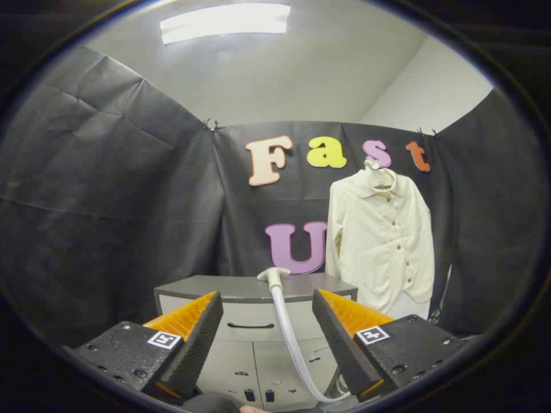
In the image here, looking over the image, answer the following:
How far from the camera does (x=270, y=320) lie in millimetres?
355

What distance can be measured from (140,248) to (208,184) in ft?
1.605

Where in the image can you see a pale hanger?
(375, 172)

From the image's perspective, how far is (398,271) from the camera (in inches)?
19.94

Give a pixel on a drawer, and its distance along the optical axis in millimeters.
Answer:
(249, 327), 347 millimeters

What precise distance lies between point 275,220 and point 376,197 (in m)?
0.513

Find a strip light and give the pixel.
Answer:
(225, 22)

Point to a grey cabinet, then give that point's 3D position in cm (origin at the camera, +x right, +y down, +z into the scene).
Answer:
(248, 289), at (-7.0, 25.5, 45.3)

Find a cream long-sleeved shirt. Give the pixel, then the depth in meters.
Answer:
(383, 241), 0.558 meters

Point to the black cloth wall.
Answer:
[128,218]

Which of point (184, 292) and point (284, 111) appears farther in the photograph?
point (284, 111)

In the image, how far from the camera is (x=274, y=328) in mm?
350

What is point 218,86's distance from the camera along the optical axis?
178.2 cm

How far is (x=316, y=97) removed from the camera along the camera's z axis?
213.1 cm

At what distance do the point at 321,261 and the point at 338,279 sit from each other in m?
0.384

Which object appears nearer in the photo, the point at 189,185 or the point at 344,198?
the point at 344,198

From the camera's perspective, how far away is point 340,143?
3.526 feet

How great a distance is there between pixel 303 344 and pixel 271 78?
260.7 centimetres

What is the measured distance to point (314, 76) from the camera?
1.768 meters

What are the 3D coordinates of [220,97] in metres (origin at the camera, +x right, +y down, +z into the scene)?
(-0.687, -1.611, 1.940)

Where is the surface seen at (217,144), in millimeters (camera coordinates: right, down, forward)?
(-355, -440, 1065)

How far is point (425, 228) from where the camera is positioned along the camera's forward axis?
0.571 m

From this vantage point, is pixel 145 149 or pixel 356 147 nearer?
pixel 145 149
